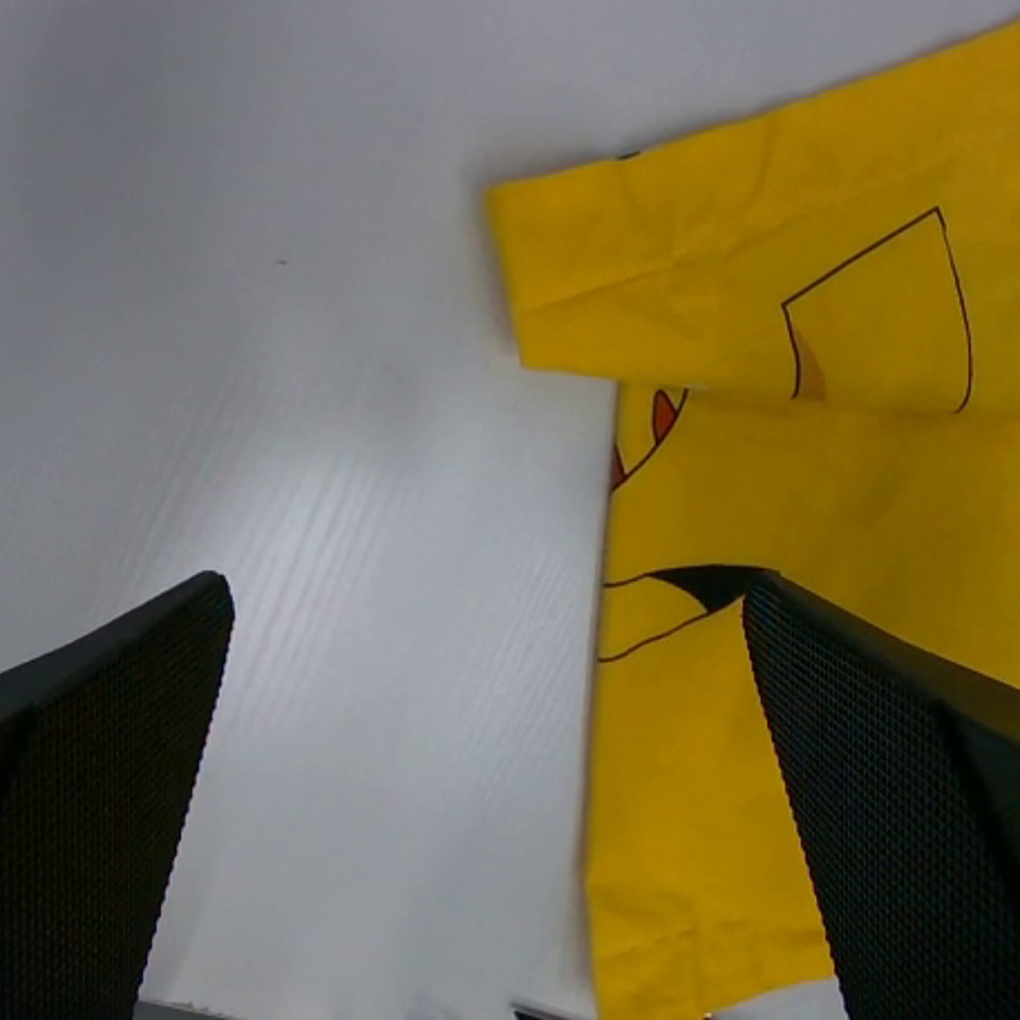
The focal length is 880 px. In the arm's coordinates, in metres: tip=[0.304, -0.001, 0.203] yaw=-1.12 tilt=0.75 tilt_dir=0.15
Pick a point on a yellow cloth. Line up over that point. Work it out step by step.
Yellow cloth: pixel (898, 309)
Spot straight below the gripper: (355, 452)
Error right in the picture ≈ 0.220 m
Error up in the picture ≈ 0.055 m
Picture right, in the arm's axes = (cos(yaw), sin(yaw)) = (cos(-1.12), sin(-1.12)) = (0.436, -0.900)
Picture up, in the arm's axes = (-sin(yaw), cos(yaw)) = (0.900, 0.436)
Move = error right × picture right + error up × picture up = 0.220 × (0.436, -0.900) + 0.055 × (0.900, 0.436) = (0.145, -0.174) m
Target = tip + move = (0.304, -0.001) + (0.145, -0.174) = (0.449, -0.175) m
Distance to move = √(0.145² + (-0.174)²) = 0.226 m
Lined up before the move (within 0.02 m)? 0.226 ≥ 0.02, so no
